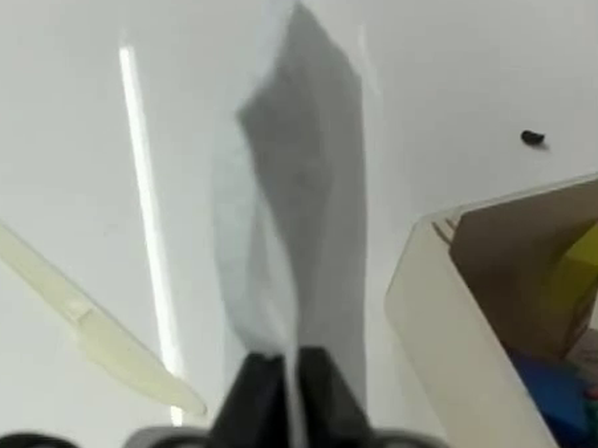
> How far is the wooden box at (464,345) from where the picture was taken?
about 0.369 m
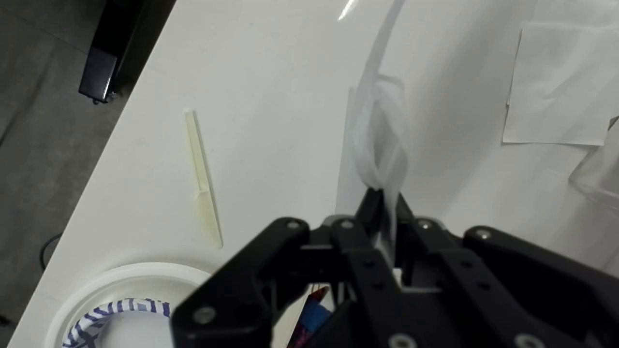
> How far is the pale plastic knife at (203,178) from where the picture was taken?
about 0.364 m
